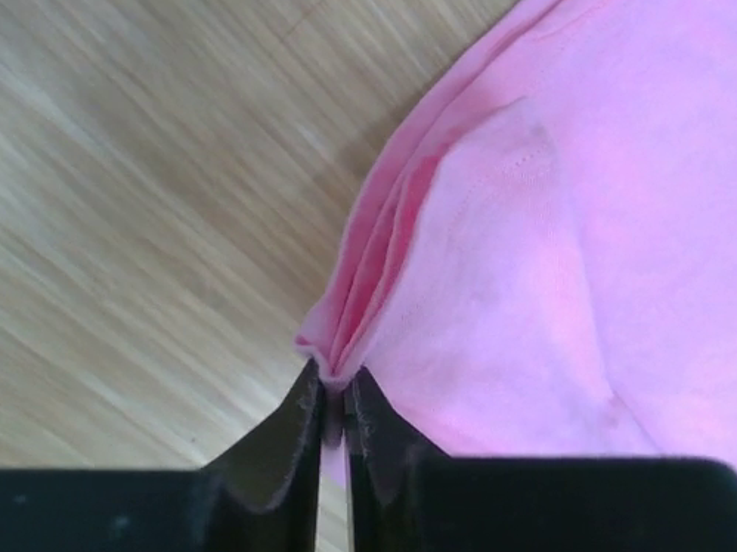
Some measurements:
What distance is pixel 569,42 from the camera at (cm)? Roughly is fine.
Around 21cm.

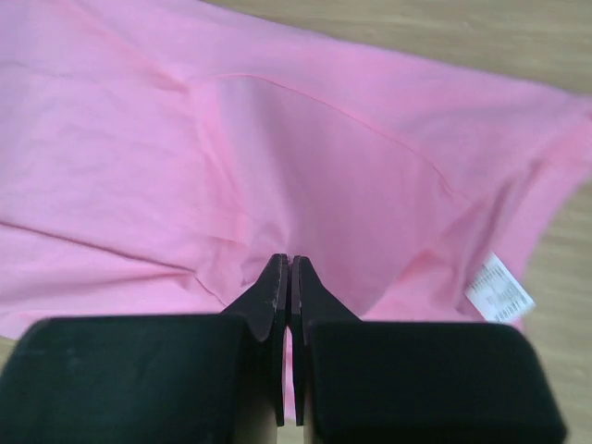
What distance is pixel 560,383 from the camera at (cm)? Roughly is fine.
Around 23cm.

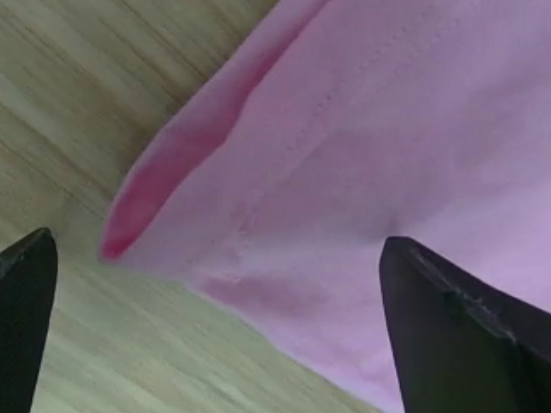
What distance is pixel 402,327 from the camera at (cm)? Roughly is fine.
Around 14cm.

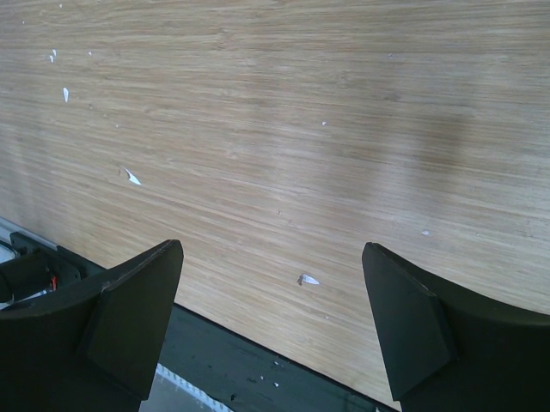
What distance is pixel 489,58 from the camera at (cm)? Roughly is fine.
Around 18cm.

